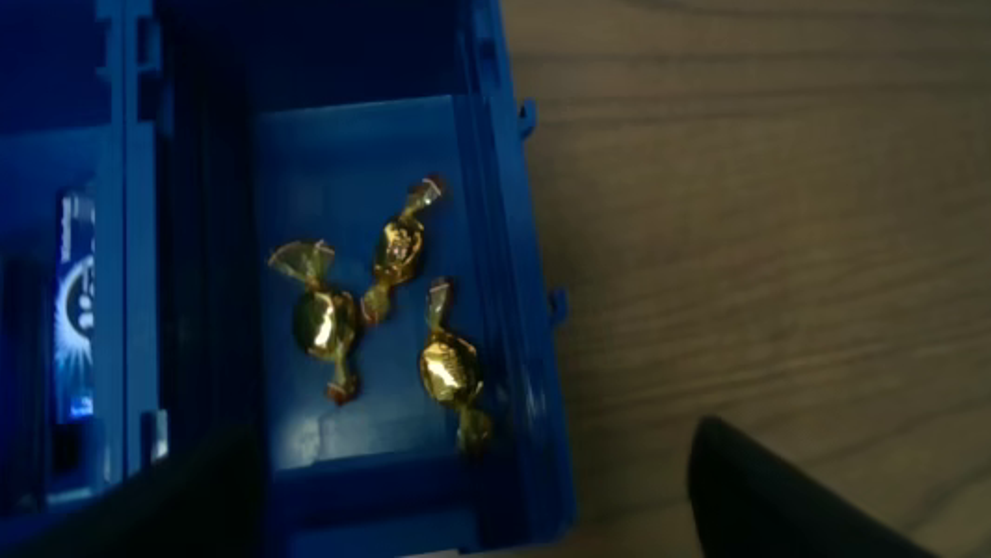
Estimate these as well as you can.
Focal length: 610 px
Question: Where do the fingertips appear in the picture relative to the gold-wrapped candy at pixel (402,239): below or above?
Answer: Below

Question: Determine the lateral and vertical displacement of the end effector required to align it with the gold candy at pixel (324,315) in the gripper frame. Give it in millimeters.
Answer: Left by 56 millimeters; down by 52 millimeters

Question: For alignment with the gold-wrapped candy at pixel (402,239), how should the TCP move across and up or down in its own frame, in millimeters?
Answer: Left by 30 millimeters; down by 34 millimeters

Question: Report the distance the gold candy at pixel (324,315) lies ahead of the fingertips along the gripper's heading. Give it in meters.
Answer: 0.097 meters

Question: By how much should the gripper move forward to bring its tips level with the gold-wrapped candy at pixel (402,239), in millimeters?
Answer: 118 millimeters

